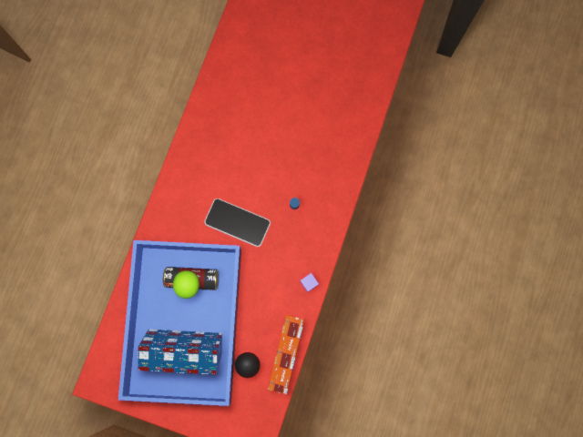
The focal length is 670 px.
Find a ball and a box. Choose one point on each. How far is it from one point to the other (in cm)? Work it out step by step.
Ball: pixel (247, 365), depth ≈ 160.1 cm
Box: pixel (180, 351), depth ≈ 154.9 cm
Difference in the image plane ≈ 15.6 cm
Depth difference = 160.1 - 154.9 = 5.2 cm
Total distance = √(difference in the image plane² + depth difference²) = √(15.6² + 5.2²) = 16.4 cm
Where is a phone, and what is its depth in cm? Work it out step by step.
Pixel: (237, 222)
Edges: (209, 210), (265, 234)
Size in pixels = √((265 - 209)² + (234 - 210)²) = 61 px
True size ≈ 15.5 cm
Depth = focal length × true size / size in pixels = 670 × 15.5 / 61 = 170.2 cm
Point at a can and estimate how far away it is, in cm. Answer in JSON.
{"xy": [203, 276], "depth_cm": 164.6}
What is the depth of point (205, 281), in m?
1.644
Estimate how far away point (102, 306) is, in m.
2.367
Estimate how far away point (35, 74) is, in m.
2.523
